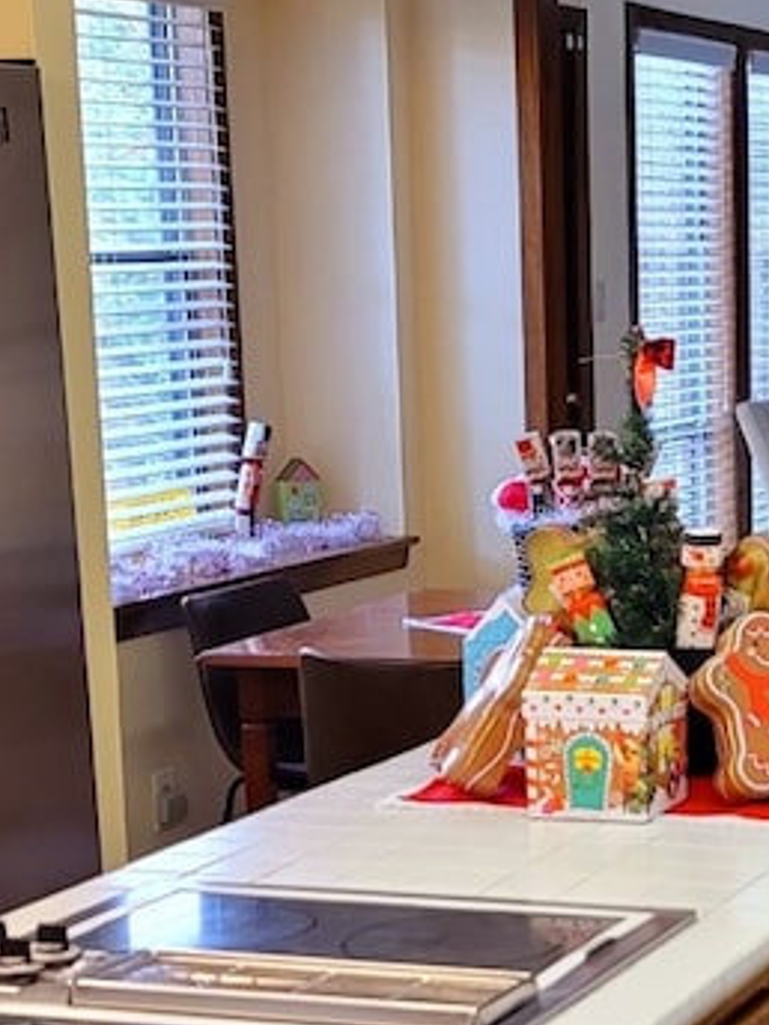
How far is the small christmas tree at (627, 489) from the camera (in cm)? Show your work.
Edge pixels: (635, 330), (633, 649)
Physical size ≈ 33.9 cm
Apparent size = √((635 - 633)² + (649 - 330)²) = 319 px
Focal length ≈ 2970 px
Distance = focal length · physical size / apparent size = 2970 · 33.9 / 319 = 315.6 cm
